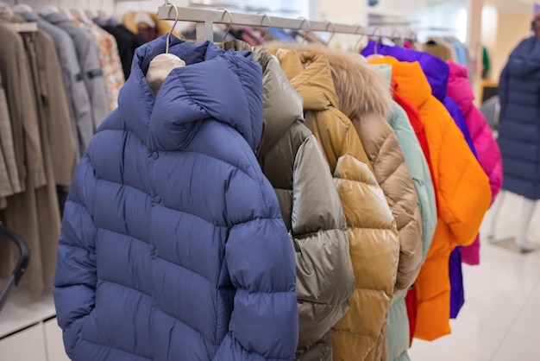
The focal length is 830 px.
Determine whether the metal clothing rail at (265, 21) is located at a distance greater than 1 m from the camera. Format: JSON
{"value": true}

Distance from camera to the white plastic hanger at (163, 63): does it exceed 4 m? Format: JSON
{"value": false}

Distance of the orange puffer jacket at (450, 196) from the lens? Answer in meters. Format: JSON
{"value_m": 2.9}

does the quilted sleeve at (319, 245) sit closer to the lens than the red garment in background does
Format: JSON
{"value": true}

